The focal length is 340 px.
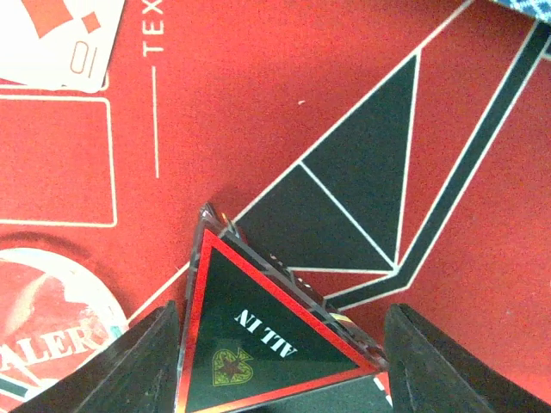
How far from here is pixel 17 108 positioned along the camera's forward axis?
0.09m

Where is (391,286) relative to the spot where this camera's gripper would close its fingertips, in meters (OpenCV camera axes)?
(0.032, -0.010, 0.001)

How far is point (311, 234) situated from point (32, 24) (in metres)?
0.09

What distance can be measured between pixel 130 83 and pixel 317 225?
6.2 cm

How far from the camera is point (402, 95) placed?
8.6cm

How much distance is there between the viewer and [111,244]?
9.7 cm

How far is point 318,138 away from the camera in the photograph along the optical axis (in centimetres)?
8.9

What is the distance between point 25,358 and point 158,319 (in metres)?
0.05

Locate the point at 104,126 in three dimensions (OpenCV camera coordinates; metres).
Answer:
(-0.045, -0.022, 0.090)

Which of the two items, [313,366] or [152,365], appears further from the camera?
[313,366]

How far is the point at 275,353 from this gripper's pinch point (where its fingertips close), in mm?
8

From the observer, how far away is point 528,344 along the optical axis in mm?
99

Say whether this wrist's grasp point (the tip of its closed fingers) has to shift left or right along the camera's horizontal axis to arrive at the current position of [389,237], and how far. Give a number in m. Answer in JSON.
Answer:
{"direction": "right", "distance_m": 0.030}

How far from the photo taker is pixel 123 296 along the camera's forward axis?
100 millimetres

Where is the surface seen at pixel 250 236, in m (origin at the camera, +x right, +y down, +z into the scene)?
(-0.006, 0.008, 0.095)

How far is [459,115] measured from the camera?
87 millimetres

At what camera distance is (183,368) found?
9.1 cm

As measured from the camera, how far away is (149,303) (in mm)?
100

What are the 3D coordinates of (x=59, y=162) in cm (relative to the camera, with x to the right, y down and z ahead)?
(-5.9, -1.3, 9.2)

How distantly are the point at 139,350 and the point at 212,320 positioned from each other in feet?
0.09

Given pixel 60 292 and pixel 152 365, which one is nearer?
pixel 152 365

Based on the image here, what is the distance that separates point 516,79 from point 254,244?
80 mm

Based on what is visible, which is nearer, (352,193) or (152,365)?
(152,365)

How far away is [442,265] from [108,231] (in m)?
0.10
